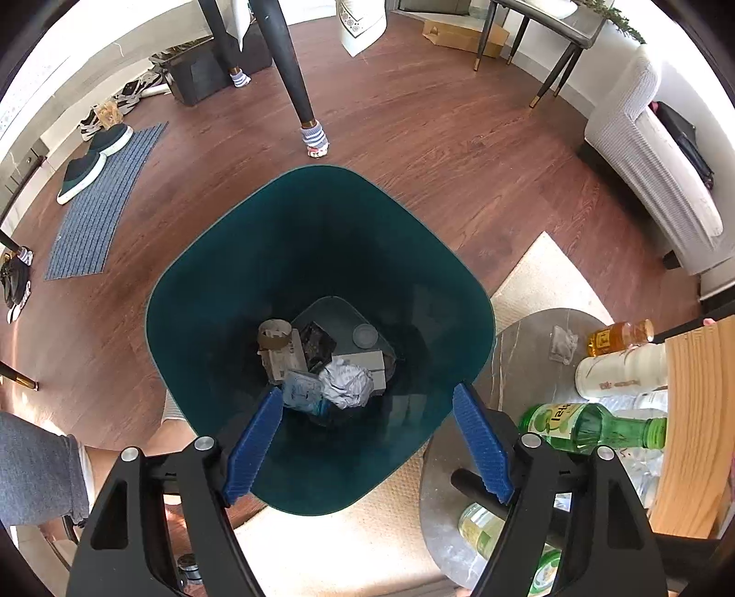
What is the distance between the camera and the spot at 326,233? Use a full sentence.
In this image, the depth of the spot at 326,233 is roughly 30.5 centimeters.
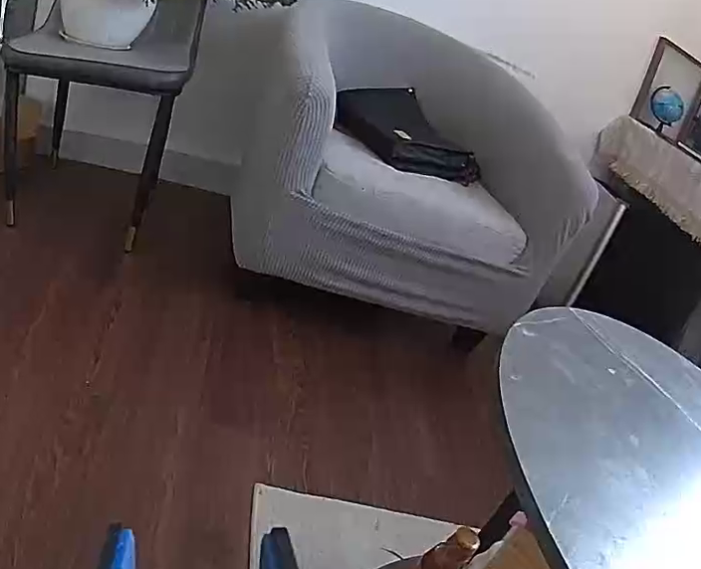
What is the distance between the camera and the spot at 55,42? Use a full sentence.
In this image, the depth of the spot at 55,42 is roughly 118.8 centimeters.
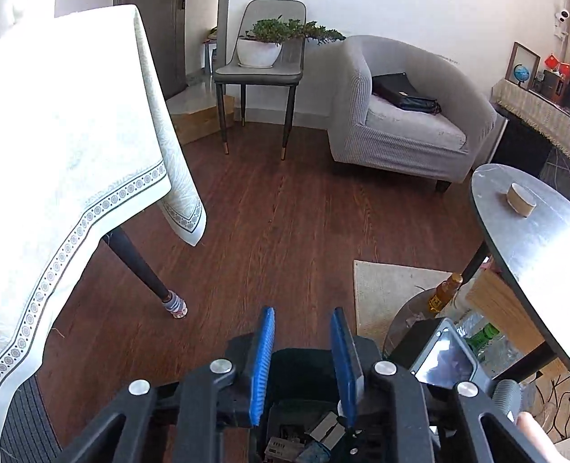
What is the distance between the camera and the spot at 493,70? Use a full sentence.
In this image, the depth of the spot at 493,70 is roughly 115.3 centimeters.
